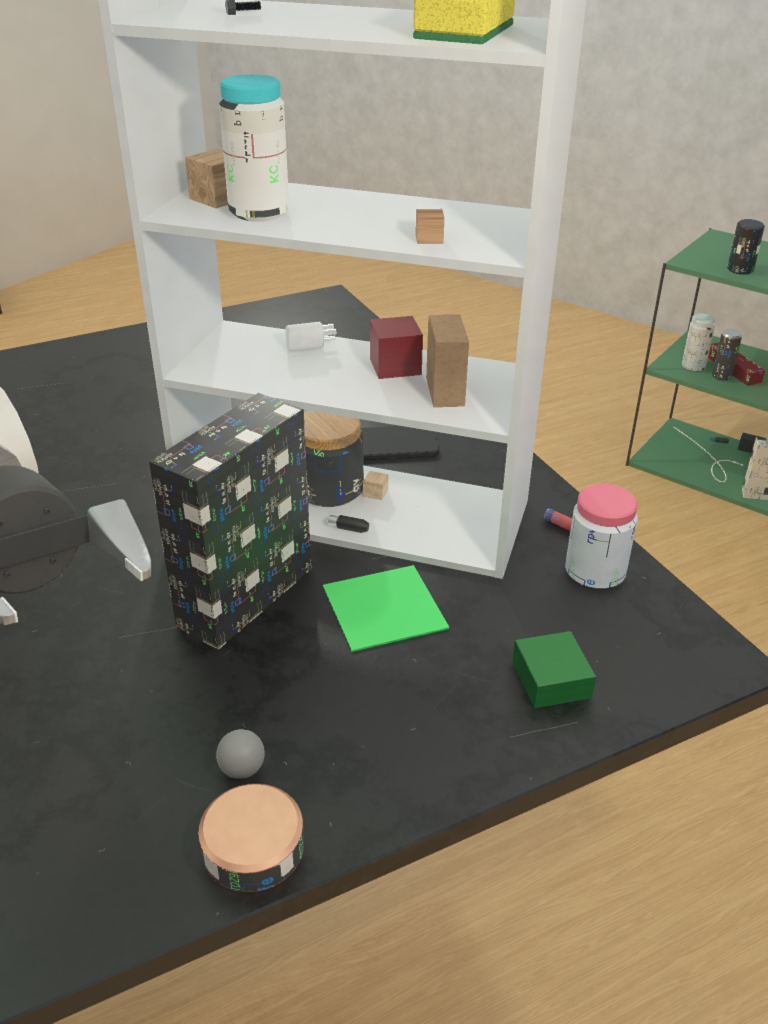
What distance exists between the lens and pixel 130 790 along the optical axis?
2.824 feet

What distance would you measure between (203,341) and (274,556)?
11.65 inches

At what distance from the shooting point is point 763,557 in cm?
252.0

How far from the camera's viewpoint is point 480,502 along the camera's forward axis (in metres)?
1.201

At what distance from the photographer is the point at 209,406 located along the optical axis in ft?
3.966

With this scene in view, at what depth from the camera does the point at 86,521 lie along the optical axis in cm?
71.0

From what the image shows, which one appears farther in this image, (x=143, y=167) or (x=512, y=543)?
(x=512, y=543)

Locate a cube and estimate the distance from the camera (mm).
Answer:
(396, 347), 1063 mm

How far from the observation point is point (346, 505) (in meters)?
1.194

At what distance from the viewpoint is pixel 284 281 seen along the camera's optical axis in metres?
3.932

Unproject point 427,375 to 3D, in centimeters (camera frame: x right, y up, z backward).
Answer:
(4.8, 15.1, -107.1)

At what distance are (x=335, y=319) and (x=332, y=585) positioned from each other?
2.269ft

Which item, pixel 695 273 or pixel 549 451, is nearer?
pixel 695 273

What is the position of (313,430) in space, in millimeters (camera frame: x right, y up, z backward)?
(-84, 97, -1149)

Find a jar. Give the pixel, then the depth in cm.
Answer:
(254,147), 92.5 cm

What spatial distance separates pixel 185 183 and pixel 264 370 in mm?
217

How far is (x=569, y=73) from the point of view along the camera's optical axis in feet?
2.837

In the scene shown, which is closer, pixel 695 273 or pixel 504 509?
pixel 504 509

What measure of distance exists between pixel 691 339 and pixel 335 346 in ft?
5.703
